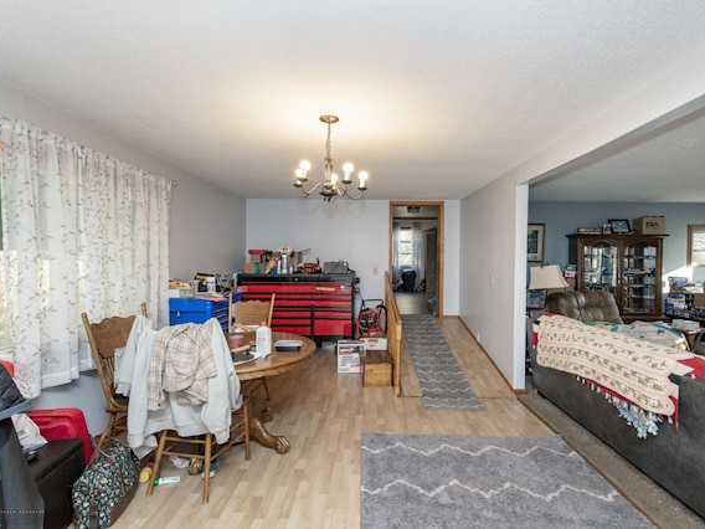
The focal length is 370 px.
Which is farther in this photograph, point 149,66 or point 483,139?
point 483,139

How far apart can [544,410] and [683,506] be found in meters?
1.34

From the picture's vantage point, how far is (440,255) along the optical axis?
6.68 meters

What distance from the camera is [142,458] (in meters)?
2.55

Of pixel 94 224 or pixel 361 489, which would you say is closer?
pixel 361 489

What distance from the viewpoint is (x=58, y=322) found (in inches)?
99.8

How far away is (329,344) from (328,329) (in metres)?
0.36

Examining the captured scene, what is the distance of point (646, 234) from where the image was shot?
5975mm

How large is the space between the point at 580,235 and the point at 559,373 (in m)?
3.57

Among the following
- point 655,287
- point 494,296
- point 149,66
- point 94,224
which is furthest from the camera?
point 655,287

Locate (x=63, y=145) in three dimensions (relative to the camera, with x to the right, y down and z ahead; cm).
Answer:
(-191, -79, 258)

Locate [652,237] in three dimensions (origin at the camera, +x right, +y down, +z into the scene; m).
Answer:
(4.93, -0.44, 5.94)

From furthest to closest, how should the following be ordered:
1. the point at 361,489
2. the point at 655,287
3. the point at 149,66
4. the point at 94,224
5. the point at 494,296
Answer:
the point at 655,287, the point at 494,296, the point at 94,224, the point at 361,489, the point at 149,66

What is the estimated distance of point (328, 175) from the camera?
9.06ft

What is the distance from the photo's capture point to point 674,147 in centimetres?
314

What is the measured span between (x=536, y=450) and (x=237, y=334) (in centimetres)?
248

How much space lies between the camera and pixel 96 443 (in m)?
2.88

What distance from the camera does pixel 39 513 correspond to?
1609 mm

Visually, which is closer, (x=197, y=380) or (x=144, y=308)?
(x=197, y=380)

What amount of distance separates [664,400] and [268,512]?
2.37 m

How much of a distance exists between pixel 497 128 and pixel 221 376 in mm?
2523

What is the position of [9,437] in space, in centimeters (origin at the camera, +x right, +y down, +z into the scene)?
(-137, 69, 156)

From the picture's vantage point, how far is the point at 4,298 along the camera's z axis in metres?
2.31
